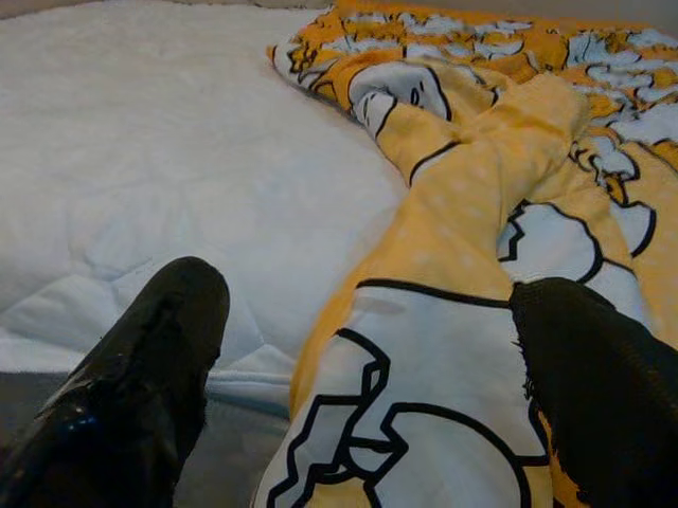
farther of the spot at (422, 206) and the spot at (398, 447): spot at (422, 206)
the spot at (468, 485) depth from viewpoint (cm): 25.2
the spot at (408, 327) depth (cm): 26.8
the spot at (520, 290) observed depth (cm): 10.2
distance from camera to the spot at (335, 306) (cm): 30.9
